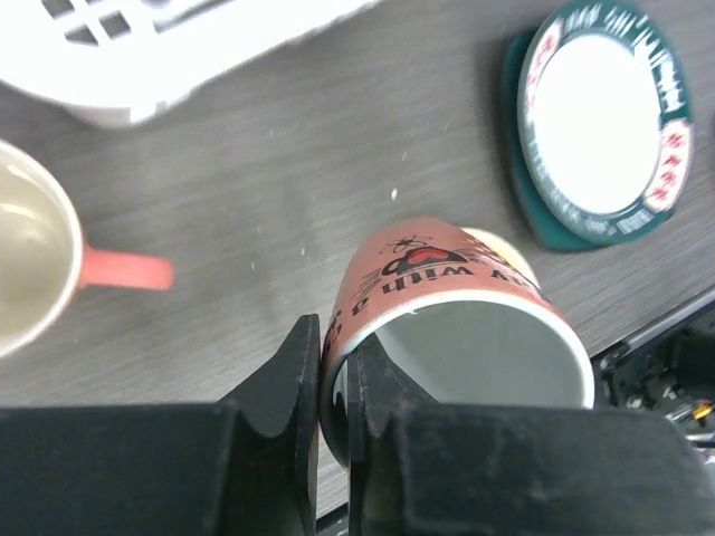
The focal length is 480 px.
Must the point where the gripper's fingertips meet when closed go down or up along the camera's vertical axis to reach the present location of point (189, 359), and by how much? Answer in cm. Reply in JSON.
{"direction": "down", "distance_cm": 3.6}

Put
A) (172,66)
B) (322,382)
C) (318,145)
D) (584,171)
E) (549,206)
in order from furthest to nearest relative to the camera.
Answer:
(584,171) → (549,206) → (318,145) → (172,66) → (322,382)

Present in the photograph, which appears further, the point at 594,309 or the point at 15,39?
the point at 594,309

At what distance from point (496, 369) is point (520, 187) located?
0.819ft

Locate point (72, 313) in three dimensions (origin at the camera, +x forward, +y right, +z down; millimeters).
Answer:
(258, -157, 25)

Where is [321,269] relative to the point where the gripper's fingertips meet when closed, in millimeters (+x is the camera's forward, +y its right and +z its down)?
(174, -16, -18)

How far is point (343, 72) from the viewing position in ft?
1.085

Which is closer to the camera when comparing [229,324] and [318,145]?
[229,324]

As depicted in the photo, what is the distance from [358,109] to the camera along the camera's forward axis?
13.19 inches

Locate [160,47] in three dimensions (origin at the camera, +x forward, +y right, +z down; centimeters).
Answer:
(14.3, -6.0, -6.7)

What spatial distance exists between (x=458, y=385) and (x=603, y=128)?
0.348m

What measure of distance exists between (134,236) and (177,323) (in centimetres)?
5.6

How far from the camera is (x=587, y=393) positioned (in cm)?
12.1

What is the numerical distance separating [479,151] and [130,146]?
25.2 cm

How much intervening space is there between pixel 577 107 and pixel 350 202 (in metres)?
0.219

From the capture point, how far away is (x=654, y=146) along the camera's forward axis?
0.439 m

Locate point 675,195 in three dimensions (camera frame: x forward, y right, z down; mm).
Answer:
(432, 280, -63)

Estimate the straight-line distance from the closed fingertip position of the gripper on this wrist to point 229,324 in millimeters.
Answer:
163

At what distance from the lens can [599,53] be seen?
1.346ft

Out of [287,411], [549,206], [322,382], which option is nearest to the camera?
[287,411]

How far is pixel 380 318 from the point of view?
11.0cm

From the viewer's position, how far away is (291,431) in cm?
6.6

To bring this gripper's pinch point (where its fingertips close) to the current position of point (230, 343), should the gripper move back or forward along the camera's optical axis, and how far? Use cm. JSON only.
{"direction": "forward", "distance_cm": 14.7}

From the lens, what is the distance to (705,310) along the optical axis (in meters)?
0.496

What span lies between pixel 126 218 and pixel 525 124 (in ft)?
0.916

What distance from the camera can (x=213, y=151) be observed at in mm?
292

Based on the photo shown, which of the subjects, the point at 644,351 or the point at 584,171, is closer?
the point at 584,171
